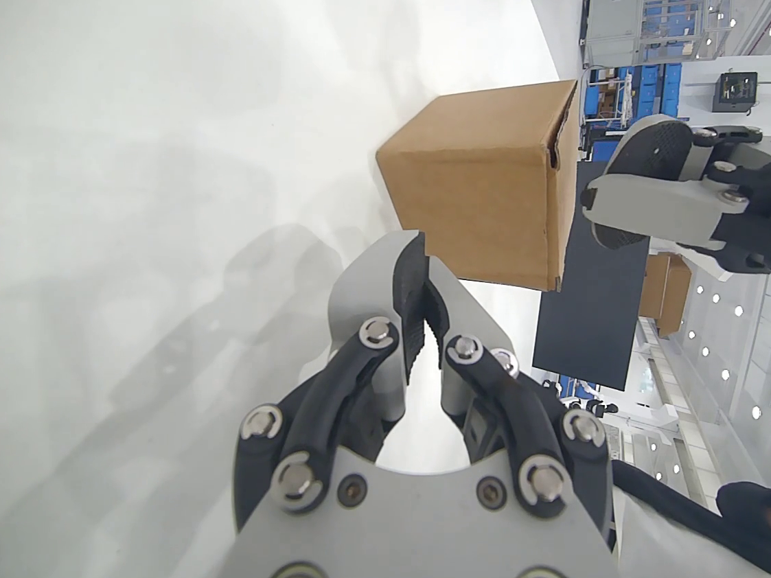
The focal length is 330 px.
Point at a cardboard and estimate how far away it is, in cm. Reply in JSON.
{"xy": [480, 171], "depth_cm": 14.1}
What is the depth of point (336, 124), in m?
0.14
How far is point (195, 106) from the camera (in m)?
0.09
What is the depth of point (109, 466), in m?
0.08
